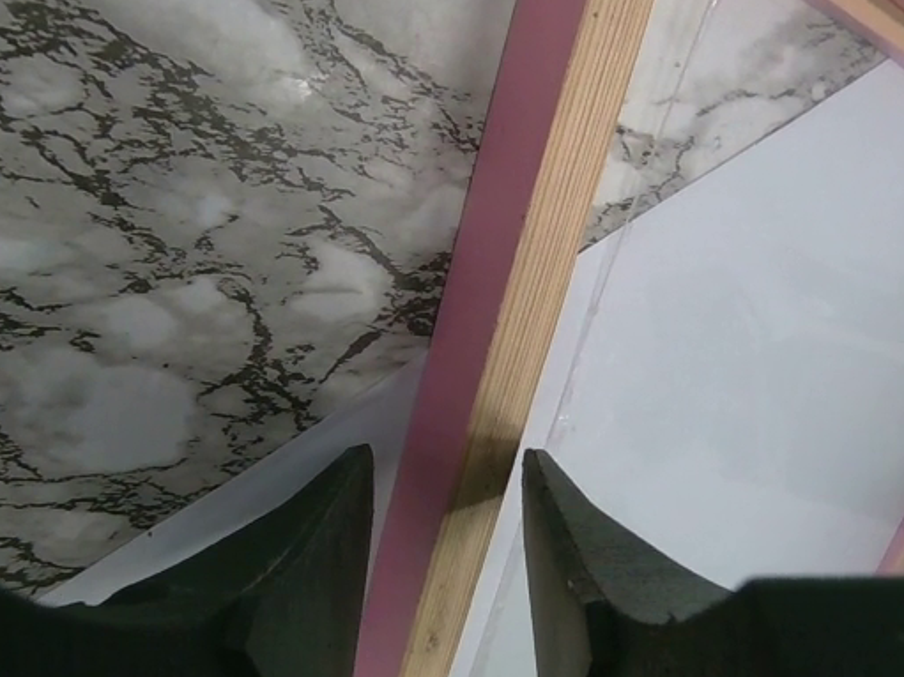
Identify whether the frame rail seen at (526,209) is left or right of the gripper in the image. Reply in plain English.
The frame rail seen at (526,209)? right.
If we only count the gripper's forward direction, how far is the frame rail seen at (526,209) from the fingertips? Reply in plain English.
It's 2.4 cm.
